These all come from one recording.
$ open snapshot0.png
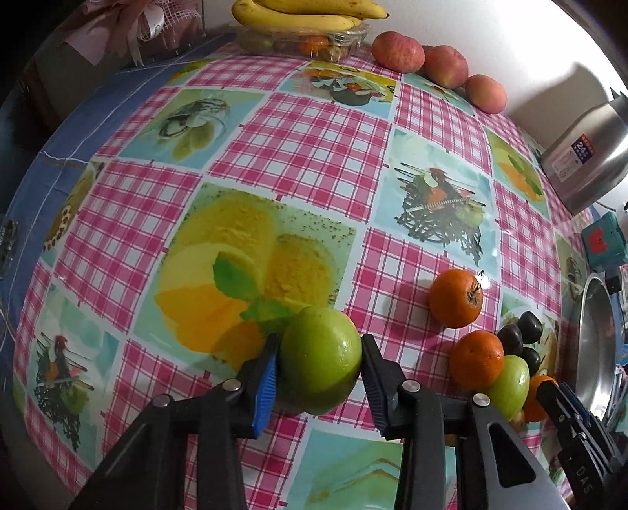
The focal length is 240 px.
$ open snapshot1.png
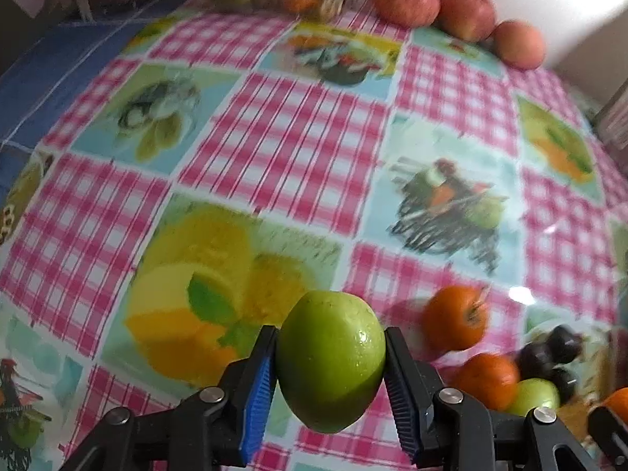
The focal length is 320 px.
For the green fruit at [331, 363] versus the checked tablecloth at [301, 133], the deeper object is the checked tablecloth.
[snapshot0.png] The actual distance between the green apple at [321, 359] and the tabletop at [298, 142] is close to sixteen centimetres.
